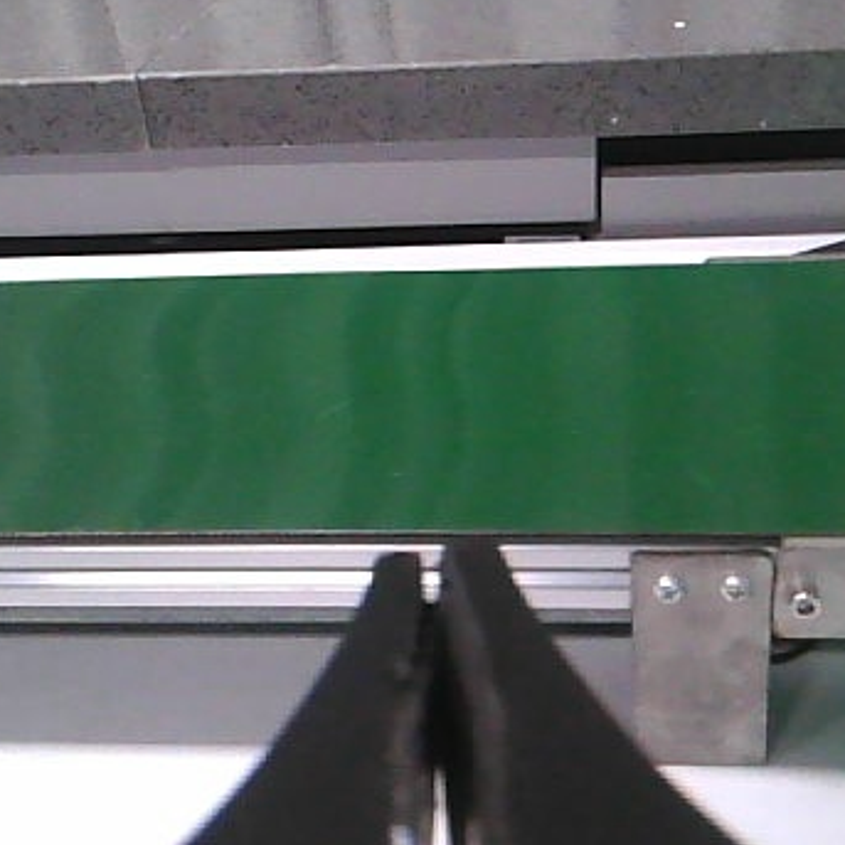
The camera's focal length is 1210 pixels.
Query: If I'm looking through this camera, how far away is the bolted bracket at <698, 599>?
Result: 297 mm
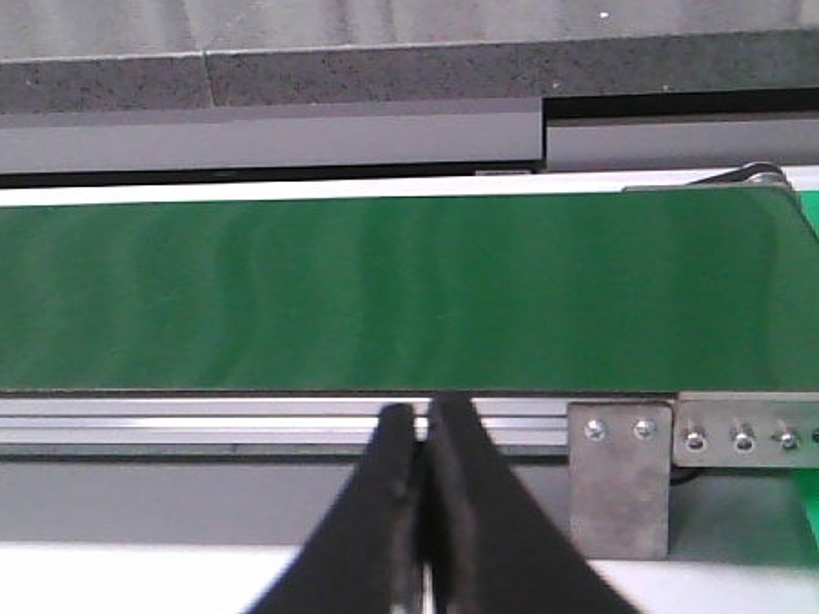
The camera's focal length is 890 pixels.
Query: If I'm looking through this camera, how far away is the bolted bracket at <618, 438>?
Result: 297 mm
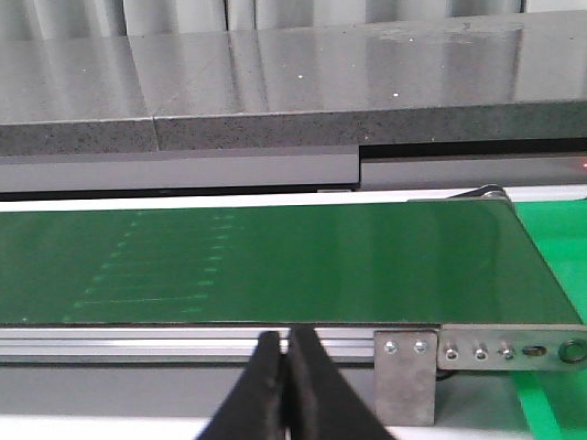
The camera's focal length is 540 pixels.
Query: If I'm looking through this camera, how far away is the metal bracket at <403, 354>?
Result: 298 mm
